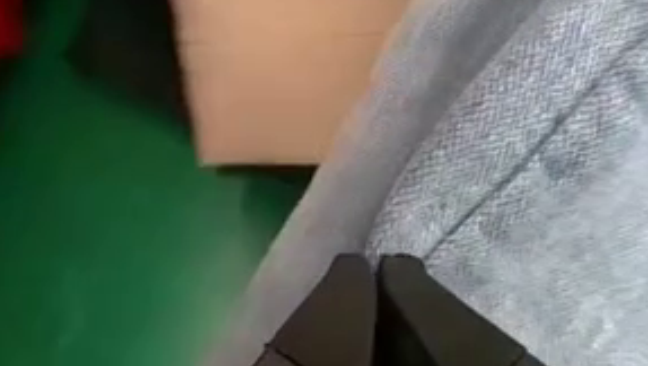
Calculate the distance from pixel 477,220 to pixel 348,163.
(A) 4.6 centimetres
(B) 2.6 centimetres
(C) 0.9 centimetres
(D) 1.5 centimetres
B
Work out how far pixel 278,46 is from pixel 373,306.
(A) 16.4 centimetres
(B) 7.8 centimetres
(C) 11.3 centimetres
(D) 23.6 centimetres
B
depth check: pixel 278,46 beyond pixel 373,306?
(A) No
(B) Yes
B
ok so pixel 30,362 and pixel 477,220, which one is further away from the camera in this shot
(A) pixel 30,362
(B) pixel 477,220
A
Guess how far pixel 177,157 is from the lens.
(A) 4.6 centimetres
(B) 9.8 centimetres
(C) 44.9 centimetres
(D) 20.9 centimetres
D
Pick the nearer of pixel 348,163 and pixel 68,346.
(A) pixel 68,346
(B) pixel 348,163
B
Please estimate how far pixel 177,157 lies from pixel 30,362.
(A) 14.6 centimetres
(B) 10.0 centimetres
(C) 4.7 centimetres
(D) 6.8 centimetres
D
